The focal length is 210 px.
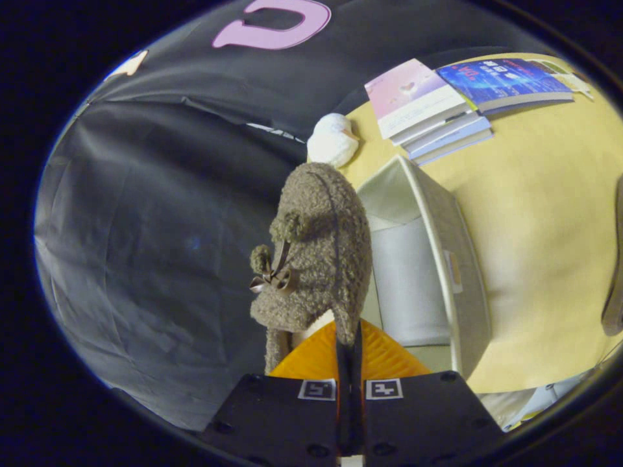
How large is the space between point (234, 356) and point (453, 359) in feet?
2.218

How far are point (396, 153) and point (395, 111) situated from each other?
12.0cm

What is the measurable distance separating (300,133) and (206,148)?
0.412m

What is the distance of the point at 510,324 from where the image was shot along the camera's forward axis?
16.2cm

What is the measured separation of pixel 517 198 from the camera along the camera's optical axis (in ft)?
0.615

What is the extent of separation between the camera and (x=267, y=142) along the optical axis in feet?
2.513

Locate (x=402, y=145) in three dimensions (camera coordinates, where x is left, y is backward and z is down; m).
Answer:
(-0.143, -0.304, -0.172)

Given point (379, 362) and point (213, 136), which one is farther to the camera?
point (213, 136)

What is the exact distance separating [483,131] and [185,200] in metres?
0.730

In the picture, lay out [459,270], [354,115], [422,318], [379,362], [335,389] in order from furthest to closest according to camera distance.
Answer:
[354,115] → [422,318] → [459,270] → [379,362] → [335,389]

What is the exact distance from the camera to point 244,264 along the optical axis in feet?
2.091

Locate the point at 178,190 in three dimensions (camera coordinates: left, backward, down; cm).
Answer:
(41.0, -54.1, -14.9)

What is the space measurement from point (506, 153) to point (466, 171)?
0.084 m

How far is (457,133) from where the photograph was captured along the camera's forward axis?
246mm

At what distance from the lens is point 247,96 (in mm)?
585

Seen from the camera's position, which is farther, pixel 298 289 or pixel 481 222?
pixel 481 222

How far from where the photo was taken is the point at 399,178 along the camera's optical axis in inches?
8.17

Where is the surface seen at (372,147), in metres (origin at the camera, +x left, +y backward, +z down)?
(-0.136, -0.456, -0.238)

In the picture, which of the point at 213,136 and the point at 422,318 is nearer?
the point at 422,318

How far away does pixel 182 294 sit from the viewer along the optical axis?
51.8cm

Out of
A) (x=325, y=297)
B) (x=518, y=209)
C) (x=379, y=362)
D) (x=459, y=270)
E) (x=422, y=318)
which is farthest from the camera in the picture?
(x=422, y=318)

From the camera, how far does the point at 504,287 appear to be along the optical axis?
0.611ft

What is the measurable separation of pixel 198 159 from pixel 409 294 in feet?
2.357
